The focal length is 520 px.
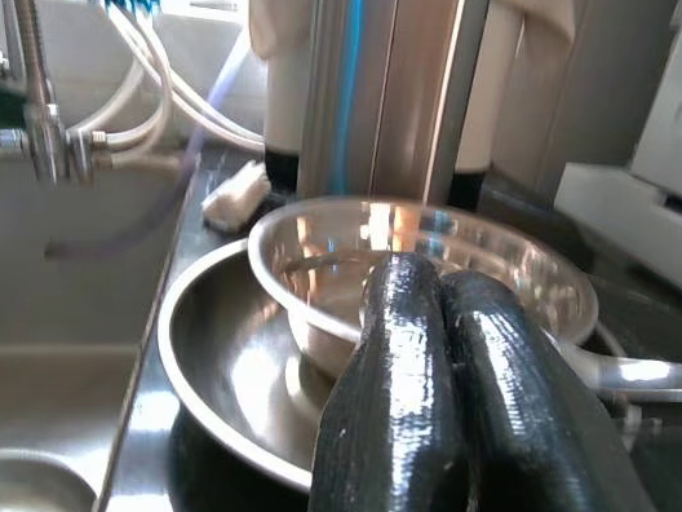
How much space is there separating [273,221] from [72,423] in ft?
1.303

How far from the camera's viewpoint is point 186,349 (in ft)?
0.597

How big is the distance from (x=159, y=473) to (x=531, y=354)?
14.0 cm

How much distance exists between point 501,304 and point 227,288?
6.86 inches

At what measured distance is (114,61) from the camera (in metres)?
0.509

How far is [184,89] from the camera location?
468mm

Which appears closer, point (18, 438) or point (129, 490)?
point (129, 490)

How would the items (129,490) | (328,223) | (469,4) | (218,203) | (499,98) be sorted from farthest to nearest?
(499,98) → (218,203) → (469,4) → (328,223) → (129,490)

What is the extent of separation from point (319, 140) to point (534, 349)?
307 millimetres

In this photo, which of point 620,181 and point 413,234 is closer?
point 413,234

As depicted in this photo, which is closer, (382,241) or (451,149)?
(382,241)

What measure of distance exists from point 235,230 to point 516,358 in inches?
12.19

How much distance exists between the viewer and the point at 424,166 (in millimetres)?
343

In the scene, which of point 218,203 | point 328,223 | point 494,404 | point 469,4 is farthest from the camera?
point 218,203

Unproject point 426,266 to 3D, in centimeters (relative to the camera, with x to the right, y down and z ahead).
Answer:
(1.5, 0.2, 8.9)

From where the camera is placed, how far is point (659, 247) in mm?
465

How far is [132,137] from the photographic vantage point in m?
0.409

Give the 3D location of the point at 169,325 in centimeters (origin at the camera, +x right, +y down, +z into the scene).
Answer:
(-5.8, 2.3, 17.5)

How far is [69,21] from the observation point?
1.613ft

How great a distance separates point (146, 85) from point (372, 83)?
28.5cm

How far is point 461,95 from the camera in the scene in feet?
1.069

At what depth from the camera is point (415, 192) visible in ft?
1.151

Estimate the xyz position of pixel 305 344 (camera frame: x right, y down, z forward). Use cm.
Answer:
(-1.4, 3.4, 19.9)
